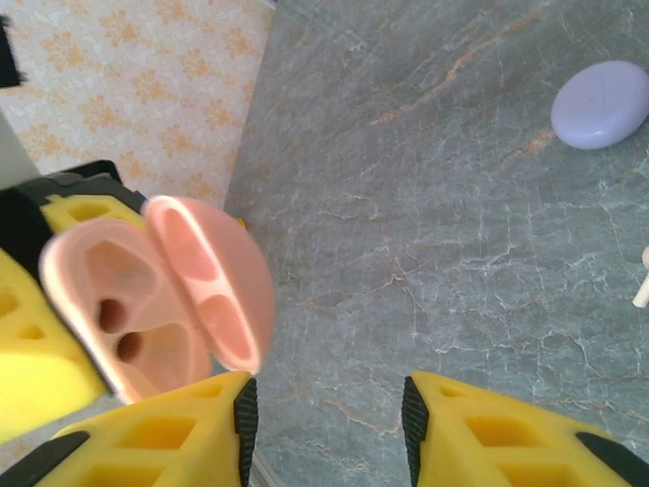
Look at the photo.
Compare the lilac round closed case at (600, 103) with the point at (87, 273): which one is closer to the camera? point at (87, 273)
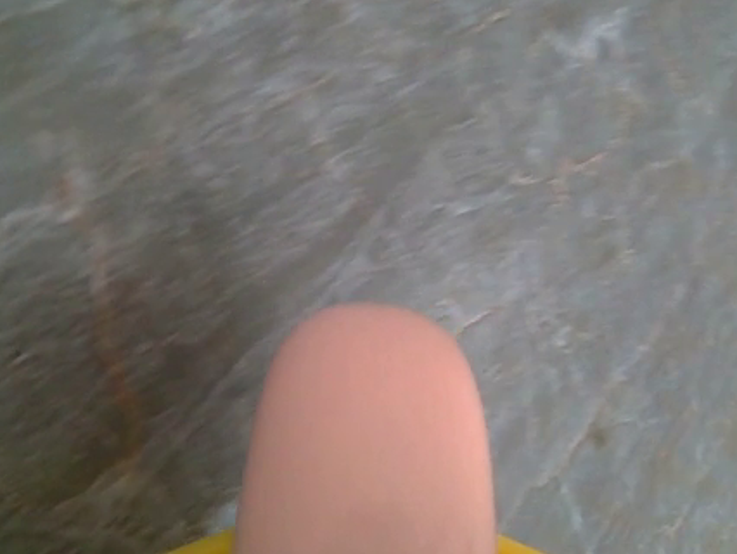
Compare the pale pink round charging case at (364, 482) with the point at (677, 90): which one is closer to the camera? pale pink round charging case at (364, 482)
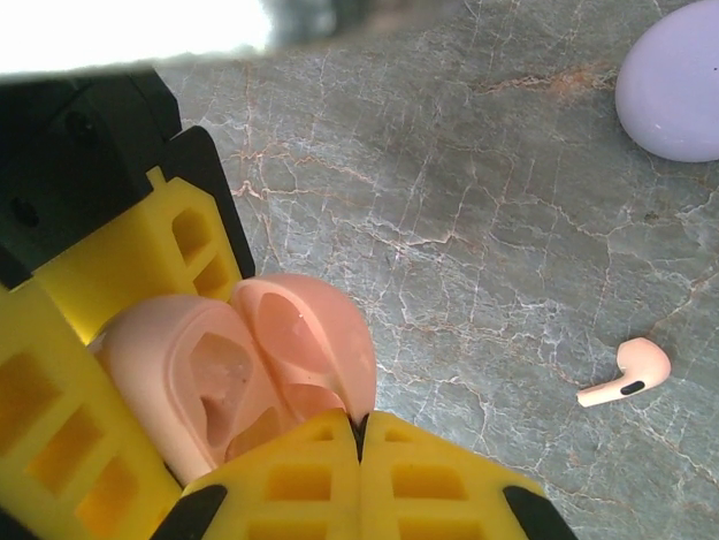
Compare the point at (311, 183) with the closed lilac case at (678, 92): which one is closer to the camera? closed lilac case at (678, 92)
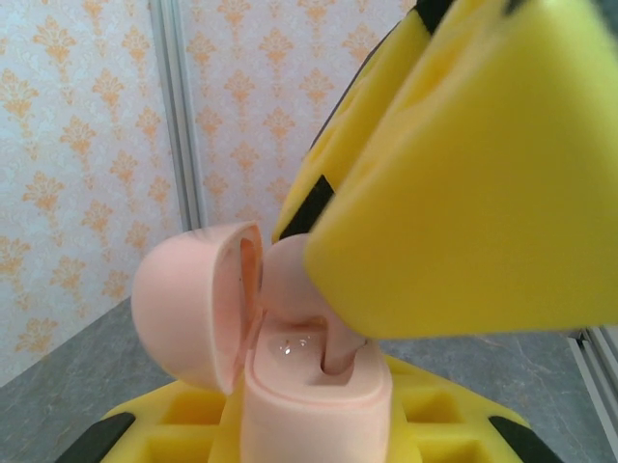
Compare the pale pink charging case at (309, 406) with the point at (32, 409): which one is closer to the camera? pale pink charging case at (309, 406)
